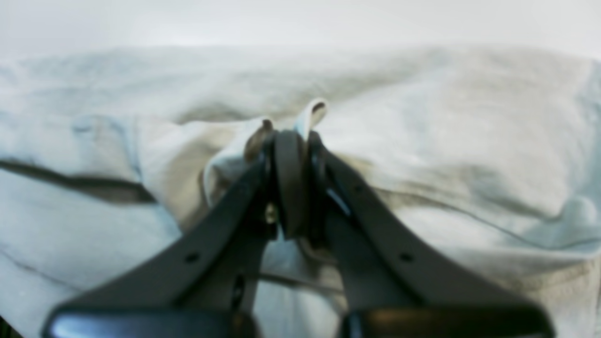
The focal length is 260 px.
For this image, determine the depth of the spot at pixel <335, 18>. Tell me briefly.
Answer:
The estimated depth of the spot at pixel <335, 18> from the camera is 157 mm.
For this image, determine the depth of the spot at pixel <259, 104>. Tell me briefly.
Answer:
The estimated depth of the spot at pixel <259, 104> from the camera is 145 mm.
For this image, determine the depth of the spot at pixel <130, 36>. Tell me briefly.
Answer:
The estimated depth of the spot at pixel <130, 36> from the camera is 187 mm.
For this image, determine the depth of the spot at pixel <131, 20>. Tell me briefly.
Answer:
The estimated depth of the spot at pixel <131, 20> from the camera is 190 mm.
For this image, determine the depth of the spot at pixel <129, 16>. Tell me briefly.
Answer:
The estimated depth of the spot at pixel <129, 16> from the camera is 192 mm.
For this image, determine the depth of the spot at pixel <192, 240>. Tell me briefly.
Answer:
The estimated depth of the spot at pixel <192, 240> from the camera is 63 mm.
